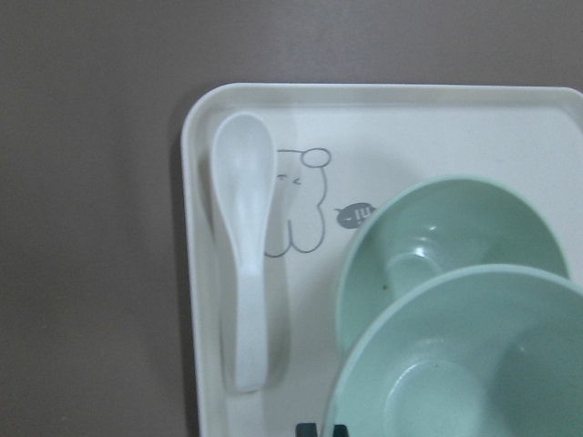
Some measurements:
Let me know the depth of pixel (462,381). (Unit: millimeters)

214 mm.

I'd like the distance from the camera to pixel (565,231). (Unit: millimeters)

309 mm.

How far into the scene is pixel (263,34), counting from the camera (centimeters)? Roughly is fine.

26 cm.

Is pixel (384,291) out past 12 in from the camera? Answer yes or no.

No.

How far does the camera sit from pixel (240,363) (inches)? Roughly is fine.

9 in.

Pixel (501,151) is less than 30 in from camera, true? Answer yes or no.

Yes.

